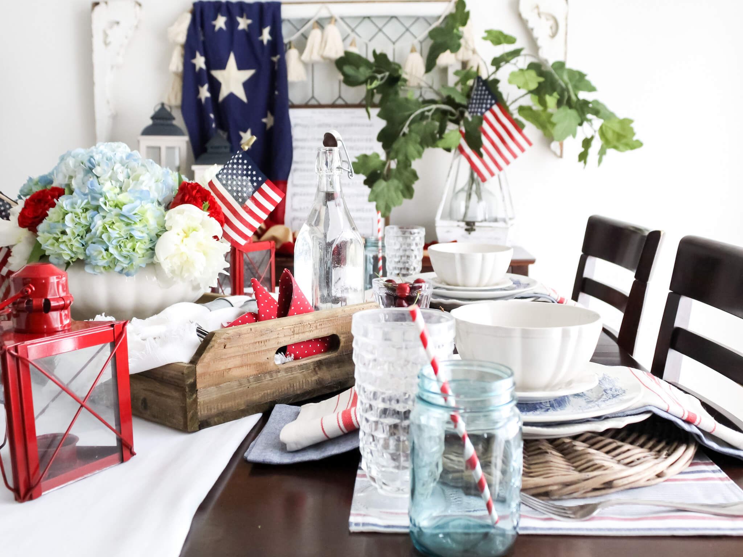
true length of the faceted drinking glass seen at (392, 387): 15.9 cm
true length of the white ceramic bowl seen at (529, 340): 13.0 cm
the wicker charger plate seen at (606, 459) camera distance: 82.3 cm
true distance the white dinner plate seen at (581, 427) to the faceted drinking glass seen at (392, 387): 17.5 cm
